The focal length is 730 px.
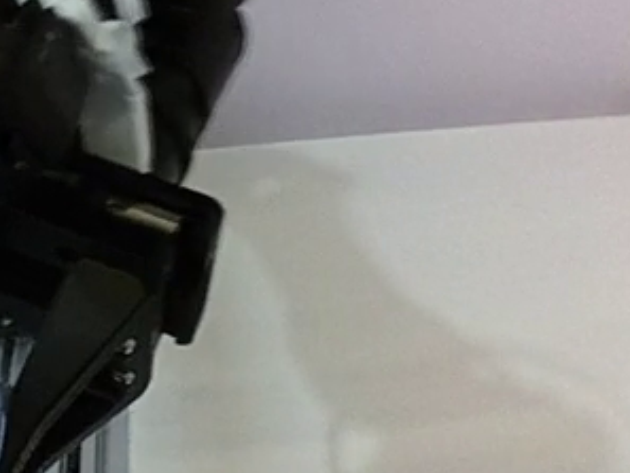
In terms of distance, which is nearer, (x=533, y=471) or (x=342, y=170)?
(x=533, y=471)

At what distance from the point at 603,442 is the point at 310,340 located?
0.719ft

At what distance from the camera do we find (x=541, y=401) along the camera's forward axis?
0.476m

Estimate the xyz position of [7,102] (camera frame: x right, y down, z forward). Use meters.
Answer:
(-0.055, -0.024, 0.121)

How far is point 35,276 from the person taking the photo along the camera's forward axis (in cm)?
19.2

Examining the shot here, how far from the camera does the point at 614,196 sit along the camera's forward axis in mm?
683

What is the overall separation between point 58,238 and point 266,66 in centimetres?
60.7

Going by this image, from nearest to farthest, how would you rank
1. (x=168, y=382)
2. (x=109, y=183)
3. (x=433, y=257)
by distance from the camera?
(x=109, y=183) → (x=168, y=382) → (x=433, y=257)

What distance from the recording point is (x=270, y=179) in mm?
690

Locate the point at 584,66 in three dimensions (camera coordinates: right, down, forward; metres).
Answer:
(0.344, -0.205, 0.855)

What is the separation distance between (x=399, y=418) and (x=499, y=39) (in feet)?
1.669

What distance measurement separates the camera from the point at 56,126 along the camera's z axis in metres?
0.135

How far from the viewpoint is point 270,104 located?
30.99 inches

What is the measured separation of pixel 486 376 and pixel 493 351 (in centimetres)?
2.6

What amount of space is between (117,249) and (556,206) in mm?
564

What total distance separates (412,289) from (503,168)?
217 millimetres

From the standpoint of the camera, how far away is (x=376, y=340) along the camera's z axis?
521 millimetres

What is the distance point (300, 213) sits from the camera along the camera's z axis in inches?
25.44

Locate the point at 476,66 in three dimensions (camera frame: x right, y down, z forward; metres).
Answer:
(0.192, -0.194, 0.820)

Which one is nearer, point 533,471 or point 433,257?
point 533,471

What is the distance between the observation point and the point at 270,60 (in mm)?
755

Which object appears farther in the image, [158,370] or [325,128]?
[325,128]

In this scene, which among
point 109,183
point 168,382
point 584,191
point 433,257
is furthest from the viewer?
point 584,191
